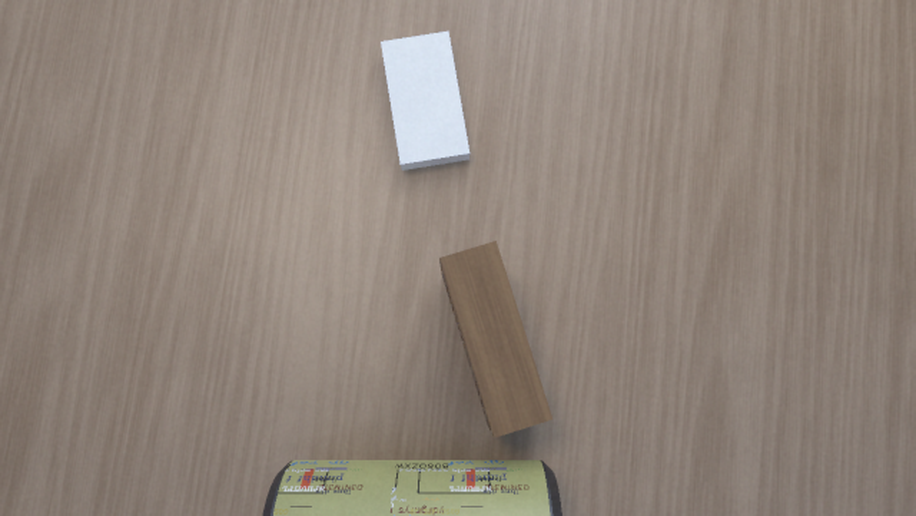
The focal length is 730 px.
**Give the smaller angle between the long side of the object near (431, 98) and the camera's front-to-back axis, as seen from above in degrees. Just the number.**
9

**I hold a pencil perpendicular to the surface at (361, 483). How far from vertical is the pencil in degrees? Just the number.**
58

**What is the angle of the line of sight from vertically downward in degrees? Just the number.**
8

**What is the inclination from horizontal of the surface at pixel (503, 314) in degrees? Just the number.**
0

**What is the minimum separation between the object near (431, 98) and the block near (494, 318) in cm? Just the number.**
5

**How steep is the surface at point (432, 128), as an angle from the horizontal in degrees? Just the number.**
0

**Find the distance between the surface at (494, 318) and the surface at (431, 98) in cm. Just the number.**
12

